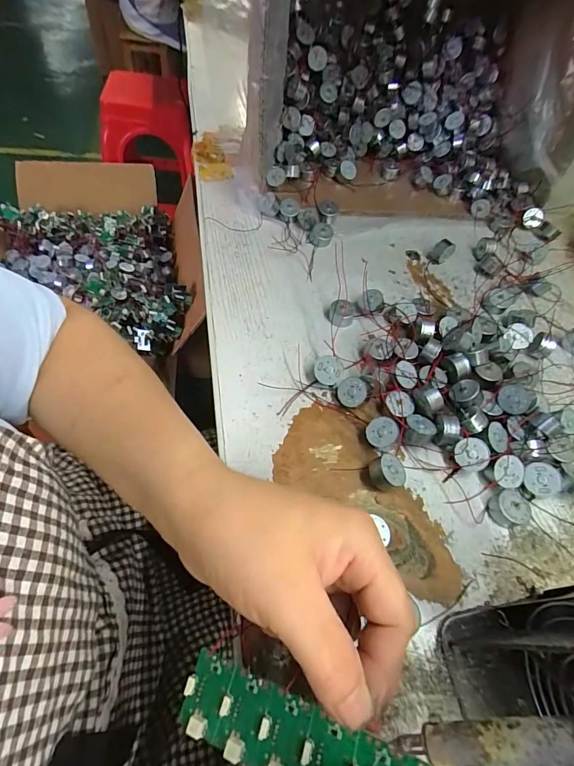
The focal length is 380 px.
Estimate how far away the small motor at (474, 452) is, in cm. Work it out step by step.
Opposite edges: (453, 454), (490, 454)
Physical size: about 2.7 cm
Size in pixels = 490 - 453 = 37 px
Distance = focal length * physical size / size in pixels = 380 * 2.7 / 37 = 27.7 cm
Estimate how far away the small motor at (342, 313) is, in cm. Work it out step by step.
Opposite edges: (325, 312), (356, 312)
Physical size: about 2.8 cm
Size in pixels = 356 - 325 = 31 px
Distance = focal length * physical size / size in pixels = 380 * 2.8 / 31 = 34.3 cm
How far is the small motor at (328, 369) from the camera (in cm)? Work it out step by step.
Opposite edges: (328, 355), (328, 387)
Physical size: about 2.6 cm
Size in pixels = 387 - 355 = 32 px
Distance = focal length * physical size / size in pixels = 380 * 2.6 / 32 = 30.9 cm
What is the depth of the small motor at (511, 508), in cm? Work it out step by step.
Opposite edges: (486, 509), (531, 509)
Physical size: about 3.1 cm
Size in pixels = 531 - 486 = 45 px
Distance = focal length * physical size / size in pixels = 380 * 3.1 / 45 = 26.2 cm
